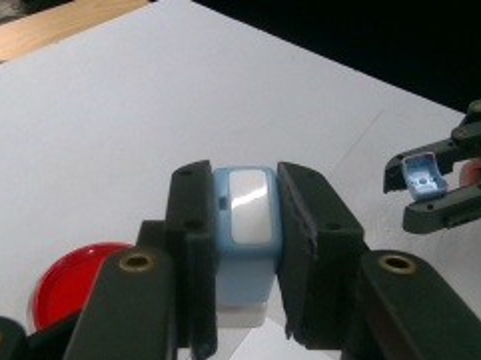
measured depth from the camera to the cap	9 inches
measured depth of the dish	9 inches
